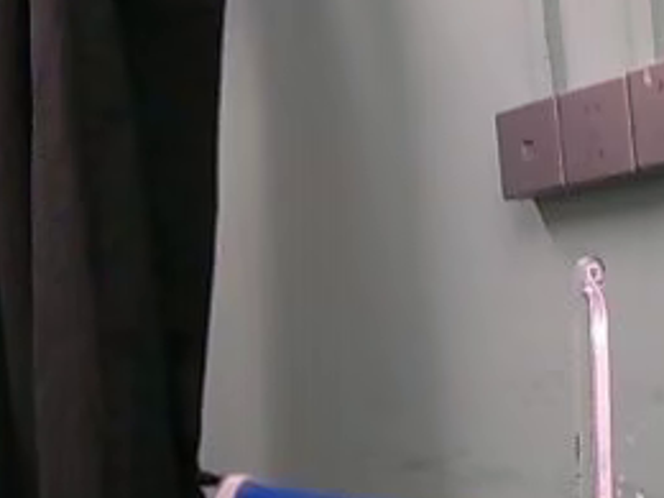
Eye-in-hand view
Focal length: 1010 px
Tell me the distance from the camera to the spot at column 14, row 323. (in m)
1.119 meters
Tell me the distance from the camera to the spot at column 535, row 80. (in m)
0.984 meters
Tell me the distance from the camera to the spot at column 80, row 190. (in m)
1.072 meters
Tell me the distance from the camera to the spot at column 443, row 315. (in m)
1.123 meters
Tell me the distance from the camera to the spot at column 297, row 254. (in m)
1.391 meters
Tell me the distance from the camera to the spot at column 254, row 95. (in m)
1.483 meters
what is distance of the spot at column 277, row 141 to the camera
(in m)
1.435 meters
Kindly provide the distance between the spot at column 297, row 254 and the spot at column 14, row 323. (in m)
0.396 meters
